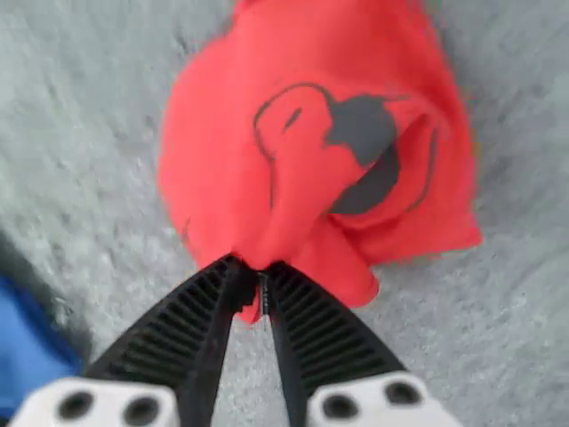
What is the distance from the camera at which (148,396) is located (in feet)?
0.245

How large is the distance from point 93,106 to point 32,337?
15.1 cm

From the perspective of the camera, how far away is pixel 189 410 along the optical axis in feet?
0.264

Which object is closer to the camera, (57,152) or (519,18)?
(519,18)

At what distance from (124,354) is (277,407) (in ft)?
0.705

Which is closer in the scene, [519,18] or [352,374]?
[352,374]

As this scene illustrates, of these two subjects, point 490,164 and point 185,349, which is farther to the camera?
point 490,164

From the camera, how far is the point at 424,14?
0.667ft

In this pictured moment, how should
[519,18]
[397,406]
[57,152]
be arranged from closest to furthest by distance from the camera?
[397,406]
[519,18]
[57,152]

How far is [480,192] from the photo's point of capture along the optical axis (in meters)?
0.224

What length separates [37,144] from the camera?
0.239m

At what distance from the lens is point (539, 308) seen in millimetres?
239

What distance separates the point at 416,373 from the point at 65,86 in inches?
10.69

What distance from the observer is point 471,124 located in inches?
8.51

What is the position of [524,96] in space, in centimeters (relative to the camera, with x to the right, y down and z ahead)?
(12.7, -5.8, 21.0)

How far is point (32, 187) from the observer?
9.70 inches

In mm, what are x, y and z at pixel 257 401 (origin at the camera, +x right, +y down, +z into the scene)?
(-15, 131, 274)

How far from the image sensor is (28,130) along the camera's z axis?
23.7 cm

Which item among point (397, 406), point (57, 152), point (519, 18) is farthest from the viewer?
point (57, 152)

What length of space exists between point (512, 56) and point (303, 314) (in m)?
0.184

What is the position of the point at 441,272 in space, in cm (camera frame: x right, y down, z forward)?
(9.6, 3.8, 23.8)

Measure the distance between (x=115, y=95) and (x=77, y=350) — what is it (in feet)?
0.567

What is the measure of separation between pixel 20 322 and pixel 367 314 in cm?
21.8
